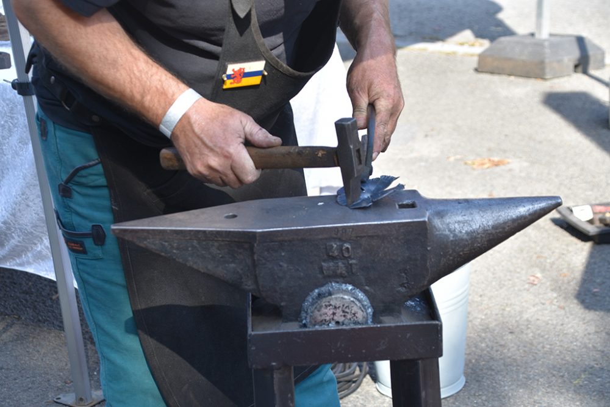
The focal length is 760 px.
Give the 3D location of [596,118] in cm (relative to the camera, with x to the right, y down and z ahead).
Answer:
(205, -60, 536)

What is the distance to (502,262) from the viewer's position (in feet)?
11.9

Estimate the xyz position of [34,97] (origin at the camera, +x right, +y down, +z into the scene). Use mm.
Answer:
(-859, -335, 2420)

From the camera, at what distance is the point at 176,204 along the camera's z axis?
179cm

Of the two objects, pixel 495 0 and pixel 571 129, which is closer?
pixel 571 129

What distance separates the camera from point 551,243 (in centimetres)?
376

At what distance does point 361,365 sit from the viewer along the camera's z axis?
115 inches

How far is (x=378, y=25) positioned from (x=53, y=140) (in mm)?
829

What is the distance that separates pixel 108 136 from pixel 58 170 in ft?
0.54

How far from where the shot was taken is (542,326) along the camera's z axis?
3.14 metres

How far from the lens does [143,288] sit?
179 centimetres

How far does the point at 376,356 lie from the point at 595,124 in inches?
172

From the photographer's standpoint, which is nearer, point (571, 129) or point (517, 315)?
point (517, 315)

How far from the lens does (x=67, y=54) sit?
1466 millimetres

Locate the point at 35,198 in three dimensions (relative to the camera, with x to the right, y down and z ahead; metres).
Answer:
(-1.03, -0.02, 2.91)

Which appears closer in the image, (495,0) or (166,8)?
(166,8)

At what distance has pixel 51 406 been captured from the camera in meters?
2.87

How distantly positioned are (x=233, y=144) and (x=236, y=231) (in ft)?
0.59

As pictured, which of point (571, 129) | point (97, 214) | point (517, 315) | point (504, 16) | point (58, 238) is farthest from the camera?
point (504, 16)

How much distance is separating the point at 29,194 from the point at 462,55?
198 inches

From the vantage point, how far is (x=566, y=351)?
297cm

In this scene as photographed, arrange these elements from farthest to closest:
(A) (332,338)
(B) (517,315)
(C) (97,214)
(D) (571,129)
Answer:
1. (D) (571,129)
2. (B) (517,315)
3. (C) (97,214)
4. (A) (332,338)

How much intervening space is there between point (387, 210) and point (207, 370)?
742mm
